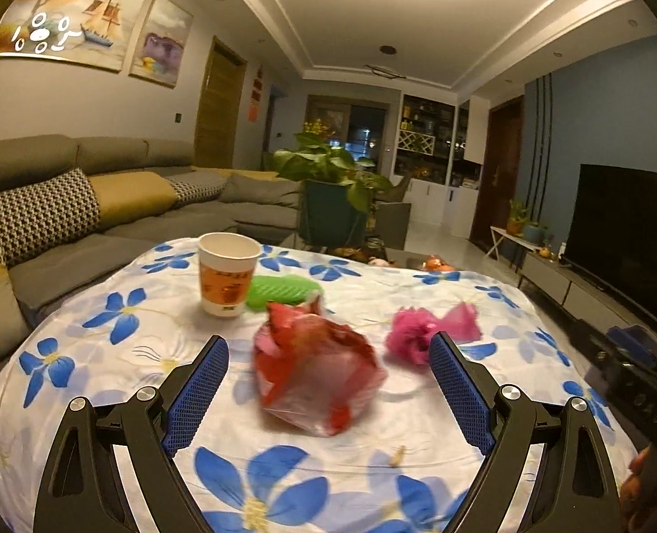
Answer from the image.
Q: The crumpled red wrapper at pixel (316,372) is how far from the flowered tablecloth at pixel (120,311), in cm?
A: 23 cm
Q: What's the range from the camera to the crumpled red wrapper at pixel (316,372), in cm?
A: 19 cm
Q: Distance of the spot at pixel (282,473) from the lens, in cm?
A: 14 cm
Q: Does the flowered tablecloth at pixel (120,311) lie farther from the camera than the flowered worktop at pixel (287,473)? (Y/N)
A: Y
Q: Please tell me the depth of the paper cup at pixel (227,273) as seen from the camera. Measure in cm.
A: 26 cm
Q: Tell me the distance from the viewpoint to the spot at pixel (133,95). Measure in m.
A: 1.32 m
